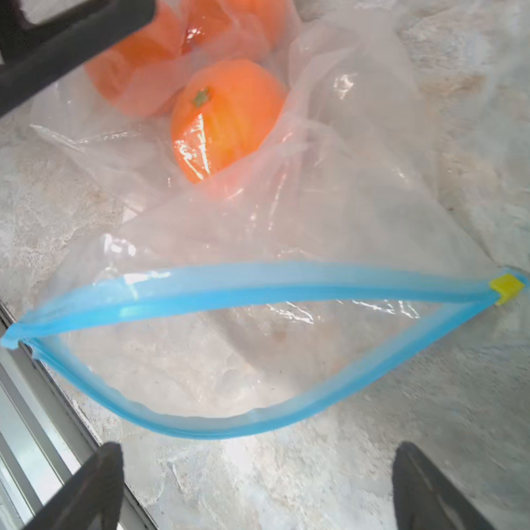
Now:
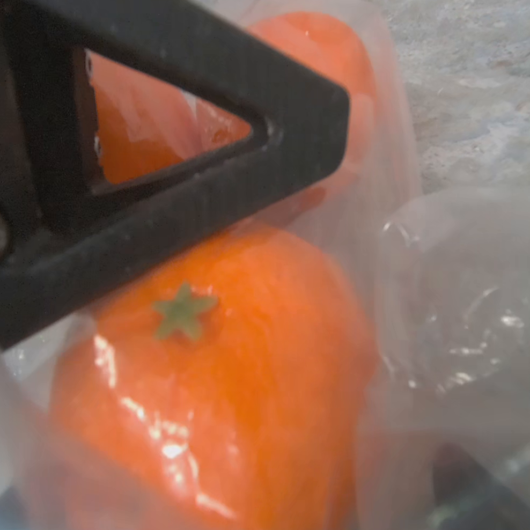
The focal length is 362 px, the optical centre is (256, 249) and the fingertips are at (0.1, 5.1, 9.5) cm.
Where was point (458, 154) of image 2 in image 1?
[373, 5]
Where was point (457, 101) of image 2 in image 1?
out of view
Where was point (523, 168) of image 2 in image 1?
[406, 9]
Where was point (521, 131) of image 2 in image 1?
out of view
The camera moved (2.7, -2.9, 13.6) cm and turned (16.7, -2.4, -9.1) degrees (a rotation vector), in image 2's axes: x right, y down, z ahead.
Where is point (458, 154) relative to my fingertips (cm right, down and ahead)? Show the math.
Same point in image 1: (373, 5)
Lens distortion: small
With the camera's turn undone = (373, 5) rotated by (-16.7, 2.4, 9.1) degrees = (399, 153)
Parallax in x = 399 − 458 = -59 px
Pixels from centre = 399 − 256 = 143 px
Depth = (focal length × move right − pixels from centre × move ahead) ÷ parallax = (362 × 2.7 − 143 × 13.6) ÷ (-59) = (977.4 − 1944.8) ÷ (-59) = -967.4 ÷ (-59) = 16.4 cm
Right of the camera ≈ 9.3 cm
Down from the camera ≈ -4.0 cm
Offset = (right, down, depth) − fingertips = (9.3, -4.0, 16.4) − (0.1, 5.1, 9.5) = (9.2, -9.1, 6.9) cm
Would the fingertips close on that exact spot? no
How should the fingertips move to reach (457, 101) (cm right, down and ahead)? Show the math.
Same point in image 1: out of view, so can't triangulate
Depth by eye ≈ 17.6 cm
Right of the camera ≈ 9.9 cm
Down from the camera ≈ -6.7 cm
Offset = (right, down, depth) − fingertips = (9.9, -6.7, 17.6) − (0.1, 5.1, 9.5) = (9.8, -11.8, 8.1) cm
Would the fingertips close on that exact spot? no
